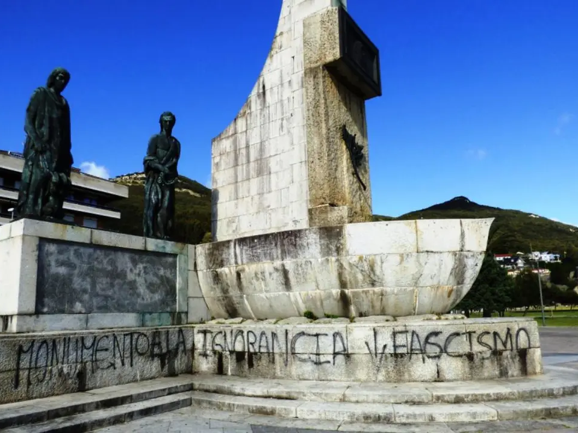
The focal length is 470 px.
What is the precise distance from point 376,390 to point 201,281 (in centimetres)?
496

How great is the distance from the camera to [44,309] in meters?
7.91

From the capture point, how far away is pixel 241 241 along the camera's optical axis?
989 centimetres

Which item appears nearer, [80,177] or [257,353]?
[257,353]

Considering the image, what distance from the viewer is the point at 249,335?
29.3 ft

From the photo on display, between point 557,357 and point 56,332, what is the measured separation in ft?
47.4

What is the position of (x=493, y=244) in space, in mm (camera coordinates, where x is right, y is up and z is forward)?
(18842, -2581, 43527)

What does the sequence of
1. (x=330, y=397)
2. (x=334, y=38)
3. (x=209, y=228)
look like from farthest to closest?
1. (x=209, y=228)
2. (x=334, y=38)
3. (x=330, y=397)

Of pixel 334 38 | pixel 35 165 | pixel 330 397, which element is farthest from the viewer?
pixel 334 38

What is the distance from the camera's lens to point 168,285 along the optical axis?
10205 millimetres

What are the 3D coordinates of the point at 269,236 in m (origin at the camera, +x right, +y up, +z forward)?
(-0.40, -0.40, 9.44)

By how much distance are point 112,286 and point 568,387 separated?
8.11 m

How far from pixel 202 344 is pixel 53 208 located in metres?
3.95

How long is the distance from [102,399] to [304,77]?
7.97 m

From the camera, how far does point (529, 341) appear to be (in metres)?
8.25

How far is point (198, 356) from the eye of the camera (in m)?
9.63

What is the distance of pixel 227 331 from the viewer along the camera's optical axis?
365 inches

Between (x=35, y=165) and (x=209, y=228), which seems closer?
(x=35, y=165)

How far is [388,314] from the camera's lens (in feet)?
28.4

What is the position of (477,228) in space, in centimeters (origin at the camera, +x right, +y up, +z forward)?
(342, -22, 857)

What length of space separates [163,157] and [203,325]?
3.97 metres

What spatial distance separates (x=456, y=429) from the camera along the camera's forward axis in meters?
6.05

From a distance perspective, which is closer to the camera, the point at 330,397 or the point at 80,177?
the point at 330,397
